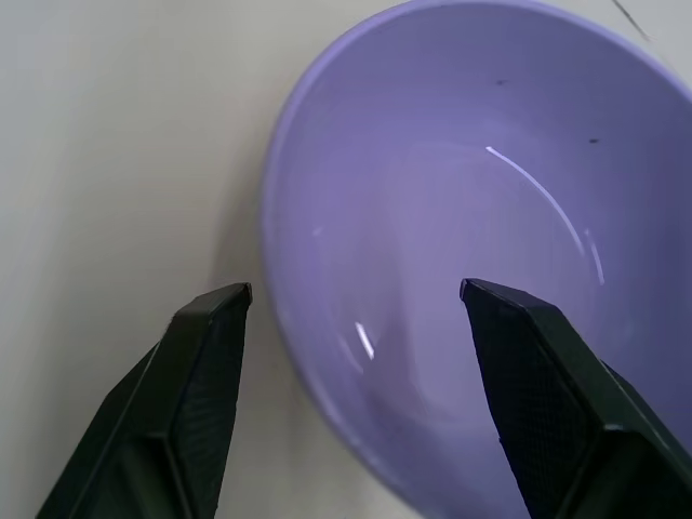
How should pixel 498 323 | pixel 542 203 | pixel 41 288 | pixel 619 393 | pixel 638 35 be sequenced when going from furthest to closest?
1. pixel 638 35
2. pixel 542 203
3. pixel 41 288
4. pixel 498 323
5. pixel 619 393

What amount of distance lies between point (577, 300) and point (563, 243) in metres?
0.020

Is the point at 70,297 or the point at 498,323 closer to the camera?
the point at 498,323

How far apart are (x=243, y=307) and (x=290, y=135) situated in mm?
37

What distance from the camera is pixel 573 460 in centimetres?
6.0

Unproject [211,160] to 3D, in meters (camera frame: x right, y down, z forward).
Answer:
(-0.040, -0.030, 0.131)

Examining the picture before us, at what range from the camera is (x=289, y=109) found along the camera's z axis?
0.283 feet

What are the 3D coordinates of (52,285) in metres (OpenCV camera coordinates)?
(-0.076, 0.007, 0.111)

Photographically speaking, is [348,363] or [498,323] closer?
[498,323]

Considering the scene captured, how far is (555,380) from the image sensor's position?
0.211 ft

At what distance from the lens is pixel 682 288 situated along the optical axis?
13.1cm

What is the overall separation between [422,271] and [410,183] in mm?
30

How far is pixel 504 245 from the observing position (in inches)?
5.61

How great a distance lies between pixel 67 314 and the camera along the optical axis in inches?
4.32

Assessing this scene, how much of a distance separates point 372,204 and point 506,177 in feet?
0.173

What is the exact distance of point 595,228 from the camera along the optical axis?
14.8cm

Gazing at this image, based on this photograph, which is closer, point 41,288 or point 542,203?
point 41,288

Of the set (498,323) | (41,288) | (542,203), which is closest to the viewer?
(498,323)

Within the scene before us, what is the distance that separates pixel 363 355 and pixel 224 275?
0.148 feet

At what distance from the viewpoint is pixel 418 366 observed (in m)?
0.121

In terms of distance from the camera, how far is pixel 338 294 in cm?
12.0

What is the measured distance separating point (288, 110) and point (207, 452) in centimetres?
6.5

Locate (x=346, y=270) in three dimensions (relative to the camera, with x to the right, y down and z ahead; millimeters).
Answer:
(2, 3, 123)
